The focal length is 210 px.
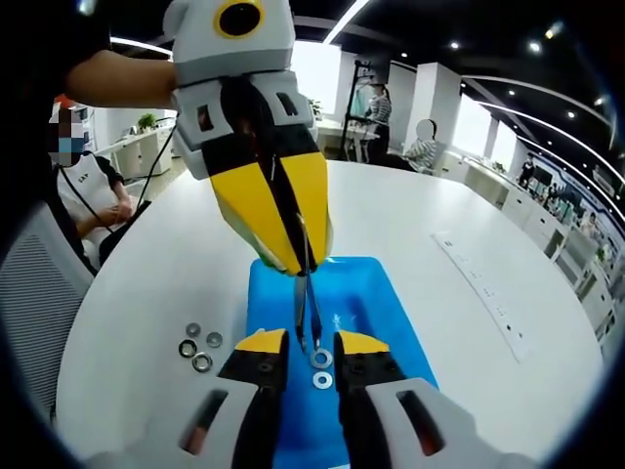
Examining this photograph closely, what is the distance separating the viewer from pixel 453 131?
3.125 meters

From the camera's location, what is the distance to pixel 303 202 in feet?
0.262

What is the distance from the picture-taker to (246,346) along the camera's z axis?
0.281ft

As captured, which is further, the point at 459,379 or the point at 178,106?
the point at 459,379

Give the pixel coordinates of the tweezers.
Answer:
(300,308)

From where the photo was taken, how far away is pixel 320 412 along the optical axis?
11.7cm

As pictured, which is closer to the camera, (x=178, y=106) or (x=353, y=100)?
(x=178, y=106)

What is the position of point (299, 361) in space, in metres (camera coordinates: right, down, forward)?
(-0.012, 0.105, 0.155)

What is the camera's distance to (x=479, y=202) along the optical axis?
24.56 inches

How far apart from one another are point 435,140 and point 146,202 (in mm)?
2488

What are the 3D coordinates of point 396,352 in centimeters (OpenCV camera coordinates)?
(6.8, 9.3, 14.1)

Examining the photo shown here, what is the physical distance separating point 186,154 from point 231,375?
0.319ft

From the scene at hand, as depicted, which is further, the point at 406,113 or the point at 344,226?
the point at 406,113

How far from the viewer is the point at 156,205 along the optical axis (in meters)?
0.340

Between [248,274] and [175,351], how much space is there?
0.125 meters

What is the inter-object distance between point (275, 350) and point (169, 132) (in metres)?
3.819

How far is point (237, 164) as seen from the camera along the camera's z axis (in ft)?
0.251

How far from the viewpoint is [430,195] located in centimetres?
54.6
